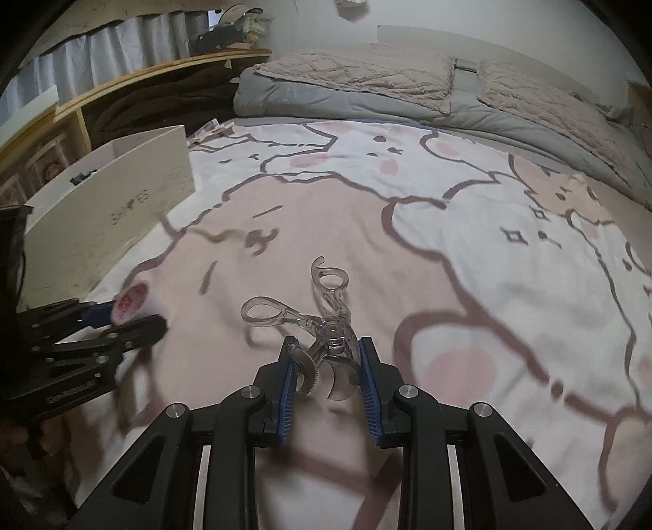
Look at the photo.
How far from the camera would you say the spot at pixel [499, 242] is, in mm?
approximately 199mm
How far away does the spot at pixel [136, 323] sit from the point where this was shot, in mm?
approximately 131mm
Is the spot at pixel [416, 232] at less than 300mm from the camera? True or false?
true
